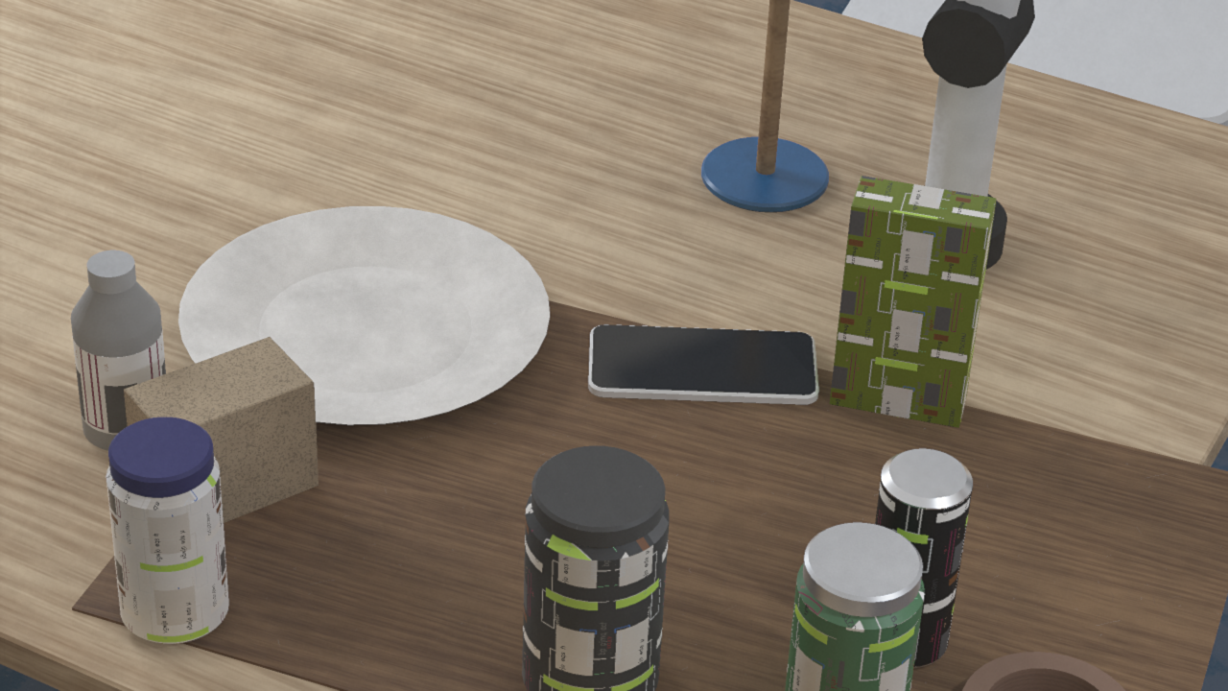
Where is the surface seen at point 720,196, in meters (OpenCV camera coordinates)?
(0.080, -0.113, 1.964)

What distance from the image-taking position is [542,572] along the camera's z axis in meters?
1.46

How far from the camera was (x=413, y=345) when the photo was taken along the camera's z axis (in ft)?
5.90

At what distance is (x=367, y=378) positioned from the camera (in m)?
1.77

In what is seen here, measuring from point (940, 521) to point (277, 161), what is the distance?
0.71m

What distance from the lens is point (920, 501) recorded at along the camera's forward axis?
1484 mm

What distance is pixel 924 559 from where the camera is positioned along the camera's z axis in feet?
4.94

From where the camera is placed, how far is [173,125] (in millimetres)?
2024

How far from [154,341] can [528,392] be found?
258 millimetres

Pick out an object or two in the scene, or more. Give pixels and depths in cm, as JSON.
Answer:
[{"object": "jar", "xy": [856, 611], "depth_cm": 142.7}]

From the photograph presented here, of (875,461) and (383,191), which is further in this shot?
(383,191)

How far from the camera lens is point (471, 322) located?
1.82 metres

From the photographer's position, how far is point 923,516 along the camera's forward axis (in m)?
1.49

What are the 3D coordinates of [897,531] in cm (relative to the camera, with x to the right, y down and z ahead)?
(16.4, 10.7, 150.1)

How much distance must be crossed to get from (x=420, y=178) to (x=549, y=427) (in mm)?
319

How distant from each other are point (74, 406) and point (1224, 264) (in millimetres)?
841

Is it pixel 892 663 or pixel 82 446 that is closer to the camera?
pixel 892 663

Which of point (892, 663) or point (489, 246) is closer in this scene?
point (892, 663)
